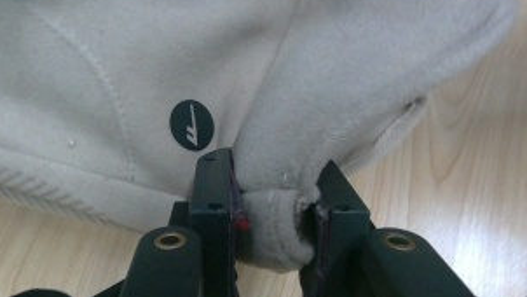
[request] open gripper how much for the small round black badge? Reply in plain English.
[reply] Close to 0.013 meters.
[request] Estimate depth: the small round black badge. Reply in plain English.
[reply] 0.113 meters from the camera.
